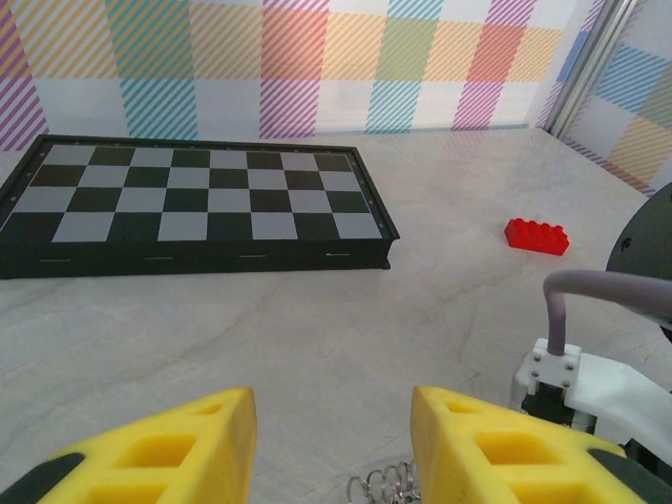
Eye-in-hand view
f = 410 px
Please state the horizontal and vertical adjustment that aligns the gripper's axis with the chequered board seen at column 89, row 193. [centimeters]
left: 22, down: 4
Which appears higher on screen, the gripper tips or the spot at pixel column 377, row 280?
the spot at pixel column 377, row 280
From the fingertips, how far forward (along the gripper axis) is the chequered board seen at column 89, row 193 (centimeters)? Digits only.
30
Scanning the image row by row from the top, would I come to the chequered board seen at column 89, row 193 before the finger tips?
yes
